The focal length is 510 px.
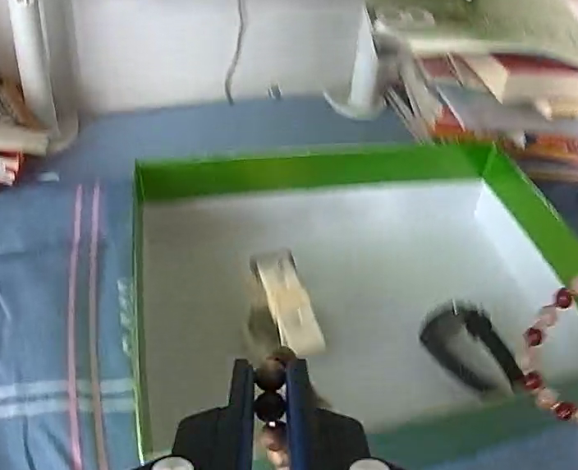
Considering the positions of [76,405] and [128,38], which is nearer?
[76,405]

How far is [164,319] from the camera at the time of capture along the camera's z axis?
0.312 meters

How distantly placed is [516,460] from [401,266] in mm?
165

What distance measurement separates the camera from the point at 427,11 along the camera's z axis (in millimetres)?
346

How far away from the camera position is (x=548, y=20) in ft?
1.186

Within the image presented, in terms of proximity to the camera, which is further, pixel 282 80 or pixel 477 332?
pixel 282 80

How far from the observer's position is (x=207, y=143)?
0.503 metres

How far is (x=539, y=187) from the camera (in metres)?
0.445

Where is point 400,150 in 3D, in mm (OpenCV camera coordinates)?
(81, -61, 356)

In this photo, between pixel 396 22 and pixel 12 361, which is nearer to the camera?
pixel 12 361

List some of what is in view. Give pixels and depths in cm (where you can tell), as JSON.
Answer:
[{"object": "green box", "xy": [316, 168], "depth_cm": 35.0}, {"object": "brown bead bracelet", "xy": [272, 390]}]

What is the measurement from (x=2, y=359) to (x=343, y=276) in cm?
23.9

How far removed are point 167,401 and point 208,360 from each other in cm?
3.8

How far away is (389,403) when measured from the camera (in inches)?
11.03

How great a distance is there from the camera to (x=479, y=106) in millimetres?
396

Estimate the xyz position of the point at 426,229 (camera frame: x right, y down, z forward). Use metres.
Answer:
(0.112, -0.005, 0.401)

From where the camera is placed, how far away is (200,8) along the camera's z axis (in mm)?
500

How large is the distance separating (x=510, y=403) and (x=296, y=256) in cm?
19.5
